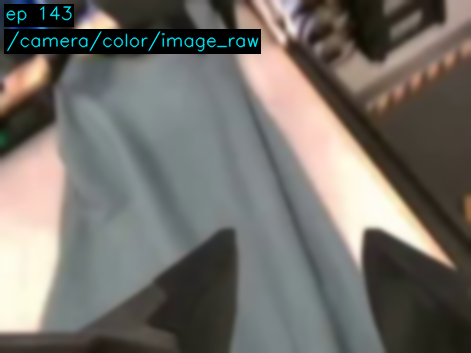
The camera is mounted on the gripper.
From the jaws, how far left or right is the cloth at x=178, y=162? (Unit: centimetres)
8.2 to the left

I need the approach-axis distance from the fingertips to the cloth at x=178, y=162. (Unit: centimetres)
24.9

